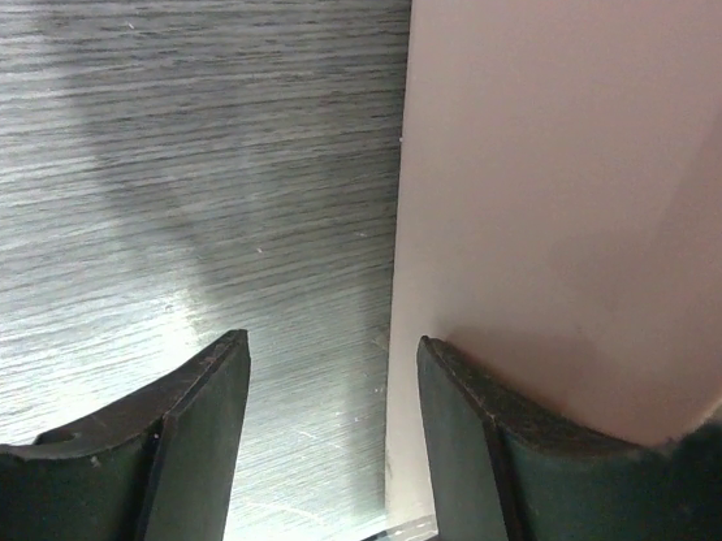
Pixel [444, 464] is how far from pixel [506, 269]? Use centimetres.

4.5 centimetres

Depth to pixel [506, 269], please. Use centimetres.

11.4 centimetres

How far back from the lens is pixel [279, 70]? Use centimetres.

12.5 centimetres

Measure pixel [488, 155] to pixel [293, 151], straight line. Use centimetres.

5.6 centimetres

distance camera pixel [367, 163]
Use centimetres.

15.5 centimetres

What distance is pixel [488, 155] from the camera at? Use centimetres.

11.0 centimetres

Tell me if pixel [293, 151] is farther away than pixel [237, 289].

nope

